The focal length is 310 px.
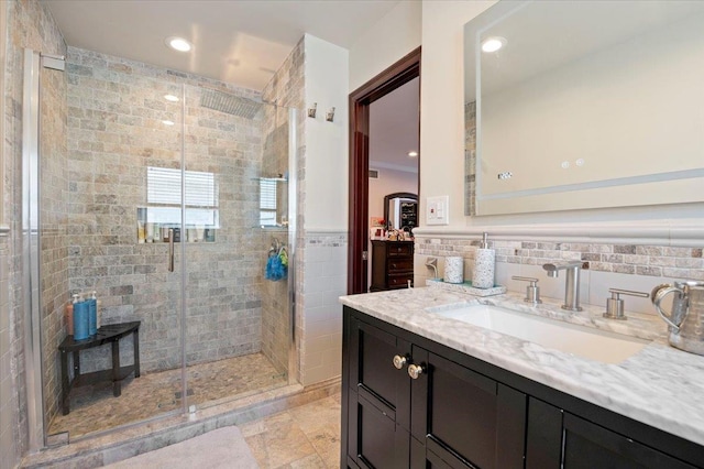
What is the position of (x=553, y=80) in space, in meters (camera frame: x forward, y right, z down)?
(1.13, 0.75, -0.57)

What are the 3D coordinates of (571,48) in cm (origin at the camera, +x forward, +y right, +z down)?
(107, 77, -65)

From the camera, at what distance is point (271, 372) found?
2391 millimetres

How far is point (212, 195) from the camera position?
2602 mm

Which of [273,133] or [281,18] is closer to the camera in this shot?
[281,18]

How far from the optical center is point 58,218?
198 centimetres

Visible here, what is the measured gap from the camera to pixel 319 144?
88.2 inches

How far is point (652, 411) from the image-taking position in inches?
17.4

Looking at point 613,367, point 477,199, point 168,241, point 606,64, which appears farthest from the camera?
point 168,241

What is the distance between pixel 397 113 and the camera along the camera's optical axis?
342 centimetres

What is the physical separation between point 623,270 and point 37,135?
2622mm

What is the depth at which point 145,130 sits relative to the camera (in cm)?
245

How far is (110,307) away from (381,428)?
2.38 m

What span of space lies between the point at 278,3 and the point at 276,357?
2478 millimetres

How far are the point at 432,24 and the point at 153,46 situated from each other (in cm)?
207

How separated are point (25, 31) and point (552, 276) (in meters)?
2.69

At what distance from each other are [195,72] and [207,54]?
39 cm

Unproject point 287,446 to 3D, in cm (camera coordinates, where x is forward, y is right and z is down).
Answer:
(169, -35, 117)

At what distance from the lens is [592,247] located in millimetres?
1004

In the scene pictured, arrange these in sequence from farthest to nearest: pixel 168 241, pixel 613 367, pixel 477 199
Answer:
pixel 168 241
pixel 477 199
pixel 613 367

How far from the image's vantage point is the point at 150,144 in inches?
96.7

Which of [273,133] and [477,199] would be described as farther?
[273,133]
